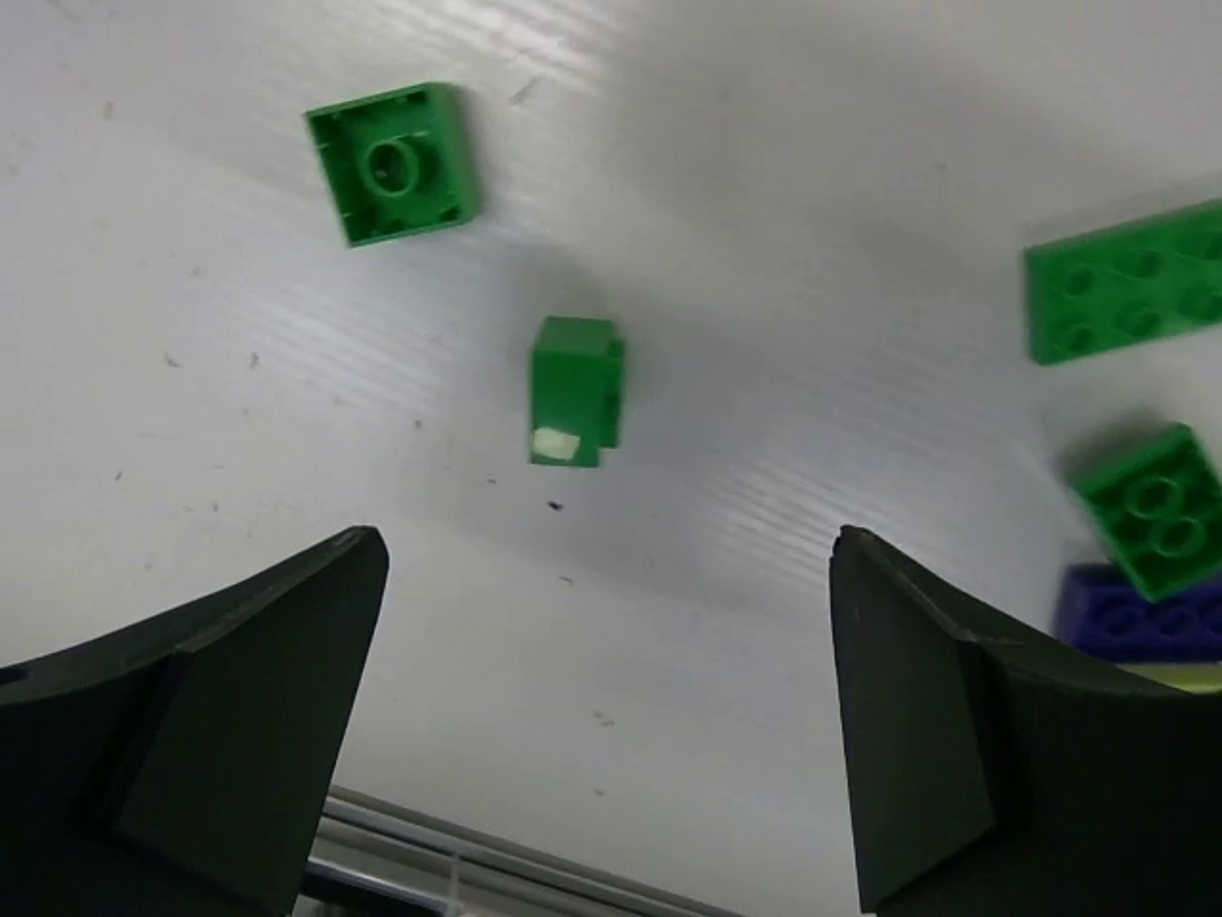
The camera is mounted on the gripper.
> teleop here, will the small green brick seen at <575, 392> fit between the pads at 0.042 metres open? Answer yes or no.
Yes.
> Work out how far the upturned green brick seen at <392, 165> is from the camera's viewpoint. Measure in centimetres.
It's 18.2 centimetres away.
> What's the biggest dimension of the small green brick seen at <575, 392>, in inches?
1.6 inches.
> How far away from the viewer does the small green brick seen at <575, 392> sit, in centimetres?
Its depth is about 19.1 centimetres.
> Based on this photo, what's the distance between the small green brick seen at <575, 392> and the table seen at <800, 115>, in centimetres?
~9.0 centimetres
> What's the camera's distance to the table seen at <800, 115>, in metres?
Estimated at 0.187 metres.
